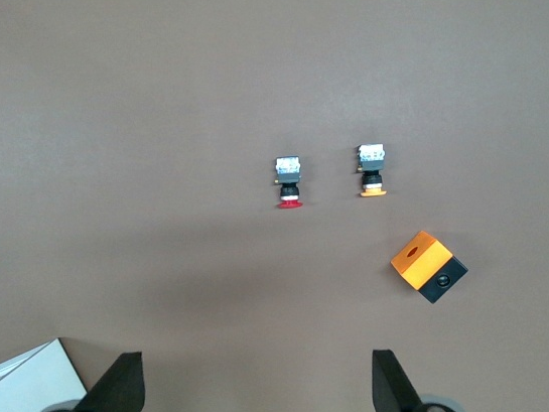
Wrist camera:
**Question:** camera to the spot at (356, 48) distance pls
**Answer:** 58.3 cm.

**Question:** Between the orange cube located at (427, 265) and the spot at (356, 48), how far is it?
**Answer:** 33.4 cm.

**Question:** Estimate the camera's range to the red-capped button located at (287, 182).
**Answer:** 59.5 cm.

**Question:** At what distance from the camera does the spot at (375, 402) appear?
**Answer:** 15.9 cm.

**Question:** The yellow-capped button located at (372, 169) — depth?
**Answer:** 57.9 cm.

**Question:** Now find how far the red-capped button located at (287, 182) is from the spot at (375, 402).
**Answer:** 45.2 cm.

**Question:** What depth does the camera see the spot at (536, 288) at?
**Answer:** 60.8 cm.

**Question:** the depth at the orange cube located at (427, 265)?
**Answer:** 54.2 cm.

